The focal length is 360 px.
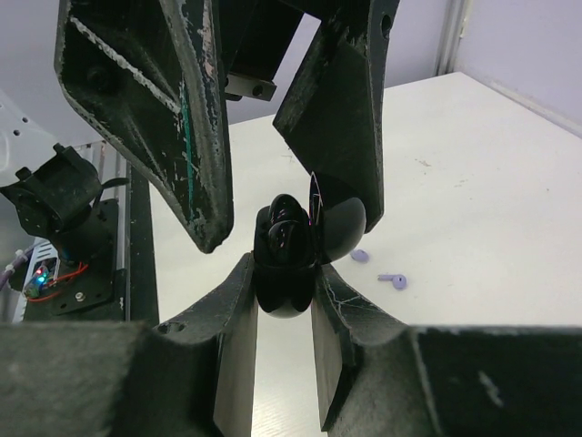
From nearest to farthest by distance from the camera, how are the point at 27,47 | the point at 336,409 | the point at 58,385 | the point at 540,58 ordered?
the point at 58,385
the point at 336,409
the point at 27,47
the point at 540,58

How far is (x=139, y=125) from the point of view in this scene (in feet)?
0.352

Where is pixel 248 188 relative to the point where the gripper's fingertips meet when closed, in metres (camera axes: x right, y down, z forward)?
(-0.064, -0.066, 0.409)

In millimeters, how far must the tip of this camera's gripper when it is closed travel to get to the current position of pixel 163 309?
314

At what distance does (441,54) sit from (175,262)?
0.741m

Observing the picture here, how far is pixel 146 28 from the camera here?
99mm

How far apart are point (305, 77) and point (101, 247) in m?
0.415

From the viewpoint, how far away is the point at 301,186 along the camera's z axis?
0.549 m

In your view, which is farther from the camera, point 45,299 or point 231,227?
point 45,299

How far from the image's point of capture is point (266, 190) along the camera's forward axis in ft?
1.801

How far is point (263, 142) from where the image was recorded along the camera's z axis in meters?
0.647

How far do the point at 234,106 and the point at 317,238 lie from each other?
0.655 meters

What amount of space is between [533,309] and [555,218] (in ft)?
0.519

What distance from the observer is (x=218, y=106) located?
8.5 centimetres

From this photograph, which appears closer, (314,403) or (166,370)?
(166,370)

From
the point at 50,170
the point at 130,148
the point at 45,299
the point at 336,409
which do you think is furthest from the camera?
the point at 45,299

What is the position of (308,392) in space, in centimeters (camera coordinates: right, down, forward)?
(1.7, 16.3, 33.3)

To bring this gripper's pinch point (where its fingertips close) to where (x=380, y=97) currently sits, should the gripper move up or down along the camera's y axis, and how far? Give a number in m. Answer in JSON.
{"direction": "up", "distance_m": 0.062}

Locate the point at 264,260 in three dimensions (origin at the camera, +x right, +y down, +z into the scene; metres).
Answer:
(-0.009, 0.014, 0.125)

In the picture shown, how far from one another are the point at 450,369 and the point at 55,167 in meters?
0.442

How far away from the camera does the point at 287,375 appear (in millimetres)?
345

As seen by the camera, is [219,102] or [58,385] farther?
[219,102]

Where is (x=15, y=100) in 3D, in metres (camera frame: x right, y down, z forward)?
(-0.478, -0.206, 0.609)

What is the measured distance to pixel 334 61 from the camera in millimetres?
140

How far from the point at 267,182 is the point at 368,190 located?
0.438 m

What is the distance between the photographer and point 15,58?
0.572 m

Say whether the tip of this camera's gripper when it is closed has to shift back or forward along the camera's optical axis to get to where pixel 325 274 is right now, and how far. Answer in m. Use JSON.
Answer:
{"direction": "back", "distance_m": 0.033}
